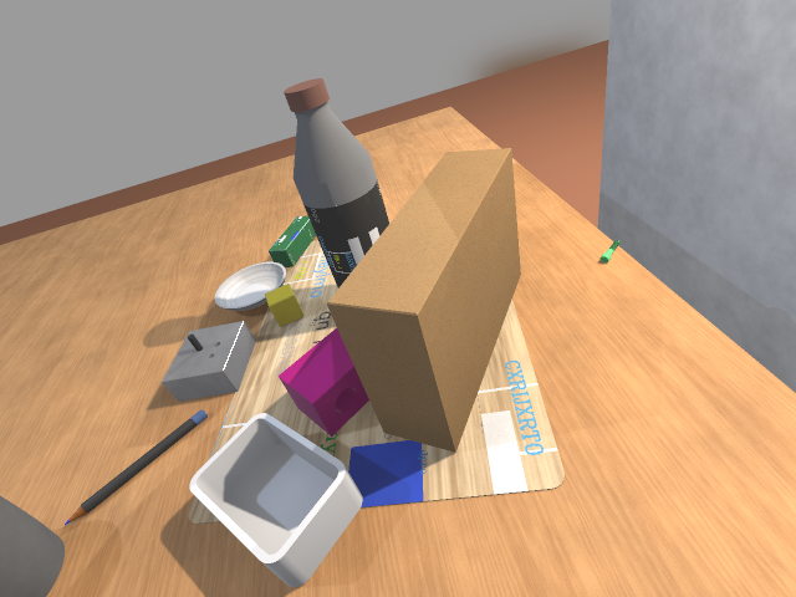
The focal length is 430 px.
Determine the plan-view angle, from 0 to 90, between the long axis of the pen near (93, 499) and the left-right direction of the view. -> 46°
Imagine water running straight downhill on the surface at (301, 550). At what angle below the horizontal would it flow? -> 90°
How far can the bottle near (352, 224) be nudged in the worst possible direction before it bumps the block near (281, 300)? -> 4 centimeters
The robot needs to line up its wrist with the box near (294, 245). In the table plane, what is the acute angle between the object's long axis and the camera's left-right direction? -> 74°
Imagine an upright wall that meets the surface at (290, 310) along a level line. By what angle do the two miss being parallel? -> 0°
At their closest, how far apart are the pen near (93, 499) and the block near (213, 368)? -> 2 centimeters
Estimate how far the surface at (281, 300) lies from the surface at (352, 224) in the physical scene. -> 12 centimeters
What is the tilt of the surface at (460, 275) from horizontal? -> 90°
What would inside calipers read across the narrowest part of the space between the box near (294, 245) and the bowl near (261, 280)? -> 1 centimeter
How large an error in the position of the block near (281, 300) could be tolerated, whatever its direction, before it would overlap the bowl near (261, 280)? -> 1 centimeter
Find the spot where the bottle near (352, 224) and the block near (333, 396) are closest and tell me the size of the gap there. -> 5 centimeters
